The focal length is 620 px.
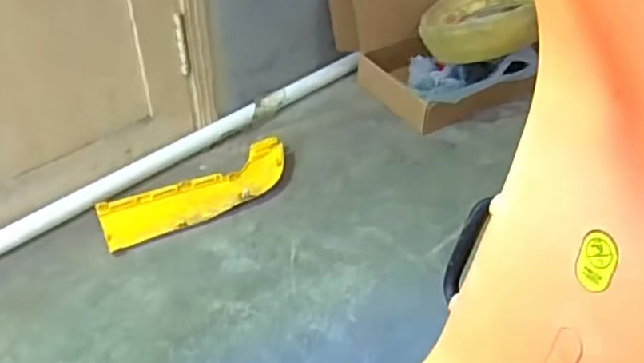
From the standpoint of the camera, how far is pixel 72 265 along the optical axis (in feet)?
3.485

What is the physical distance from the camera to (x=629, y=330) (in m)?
0.471

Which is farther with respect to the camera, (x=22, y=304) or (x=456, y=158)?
(x=456, y=158)

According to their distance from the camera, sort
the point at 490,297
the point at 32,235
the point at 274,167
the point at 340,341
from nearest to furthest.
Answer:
the point at 490,297 < the point at 340,341 < the point at 32,235 < the point at 274,167

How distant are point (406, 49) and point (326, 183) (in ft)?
1.536

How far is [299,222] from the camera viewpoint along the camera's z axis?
45.60 inches

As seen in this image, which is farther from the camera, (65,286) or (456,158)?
(456,158)

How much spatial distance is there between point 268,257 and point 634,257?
2.337 ft

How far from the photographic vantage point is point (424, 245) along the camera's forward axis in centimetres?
108.5

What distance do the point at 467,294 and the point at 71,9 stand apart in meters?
0.783

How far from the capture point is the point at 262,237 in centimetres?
112.4

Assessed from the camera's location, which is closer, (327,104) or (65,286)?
(65,286)

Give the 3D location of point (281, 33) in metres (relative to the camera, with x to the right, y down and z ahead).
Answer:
(-0.088, -0.321, 1.355)

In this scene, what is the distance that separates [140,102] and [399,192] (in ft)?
1.720

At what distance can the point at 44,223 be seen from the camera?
43.74 inches

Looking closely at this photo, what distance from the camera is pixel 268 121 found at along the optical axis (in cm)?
136.0

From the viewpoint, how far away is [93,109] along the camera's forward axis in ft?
3.675

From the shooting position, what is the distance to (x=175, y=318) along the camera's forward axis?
0.996m

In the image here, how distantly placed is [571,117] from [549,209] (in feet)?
0.272

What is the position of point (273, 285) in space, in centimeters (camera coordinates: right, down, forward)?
(-8.1, 17.4, 103.9)

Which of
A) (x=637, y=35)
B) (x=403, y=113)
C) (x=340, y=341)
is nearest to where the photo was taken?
(x=637, y=35)

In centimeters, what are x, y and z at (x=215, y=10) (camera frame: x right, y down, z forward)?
(-20.7, -33.2, 120.9)

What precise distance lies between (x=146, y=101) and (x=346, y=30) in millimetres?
508
